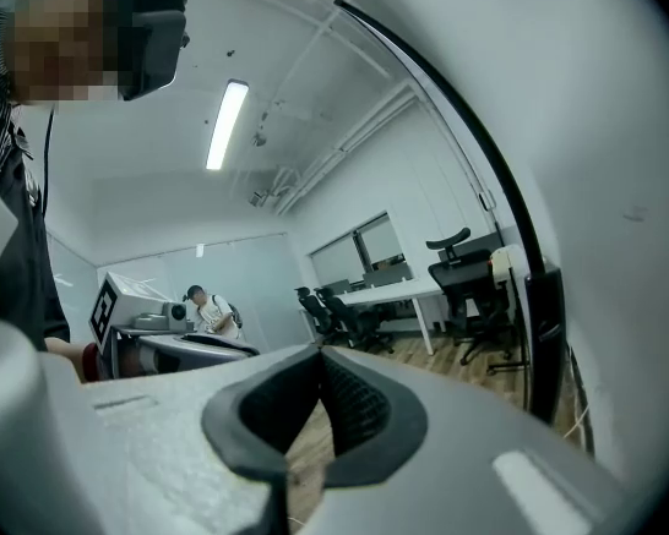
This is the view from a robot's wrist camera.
**Question:** Compare the depth of point x=326, y=85 and point x=395, y=326. Which is farther?
**Answer:** Point x=395, y=326 lies farther out.

**Question:** Does point x=328, y=250 appear deeper in the image than point x=319, y=176? Answer yes or no.
**Answer:** Yes

**Question:** Is point x=194, y=101 nearer to the point the photo was taken from than point x=293, y=304? Answer yes or no.
**Answer:** Yes

**Question:** Is point x=366, y=146 less than 1 m from the camera? Answer yes or no.
**Answer:** No

